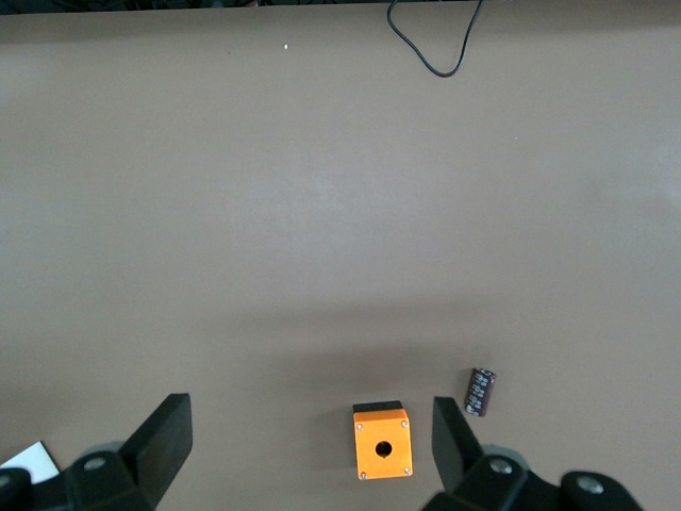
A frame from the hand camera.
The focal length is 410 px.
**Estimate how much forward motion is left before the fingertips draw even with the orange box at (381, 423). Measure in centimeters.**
The orange box: 35.6 centimeters.

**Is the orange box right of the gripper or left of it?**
Looks like right.

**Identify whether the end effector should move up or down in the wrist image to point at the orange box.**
Needs to go down.

